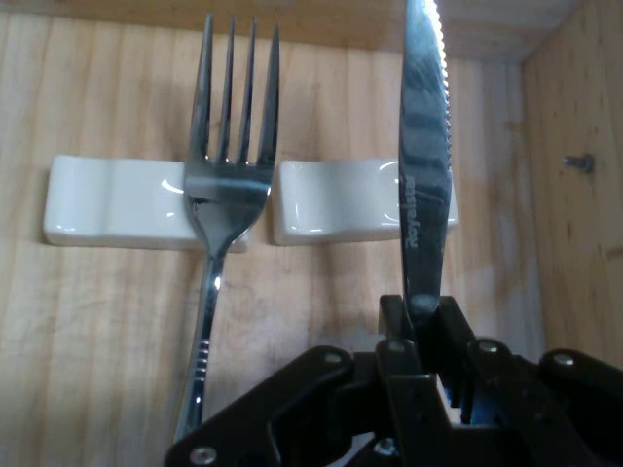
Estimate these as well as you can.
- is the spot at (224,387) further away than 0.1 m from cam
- yes
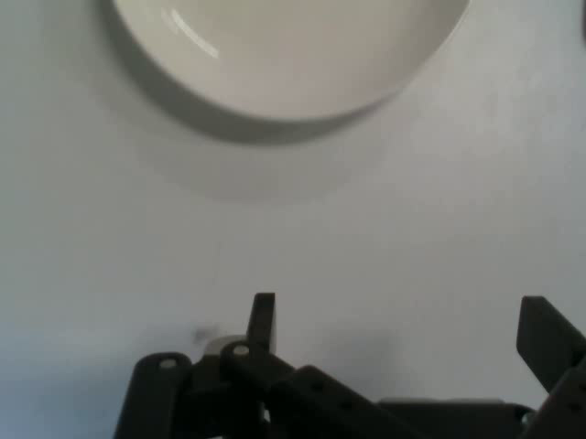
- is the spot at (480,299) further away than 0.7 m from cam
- no
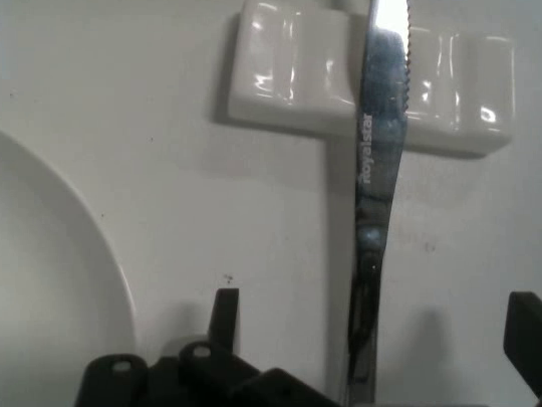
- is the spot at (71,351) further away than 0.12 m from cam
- yes
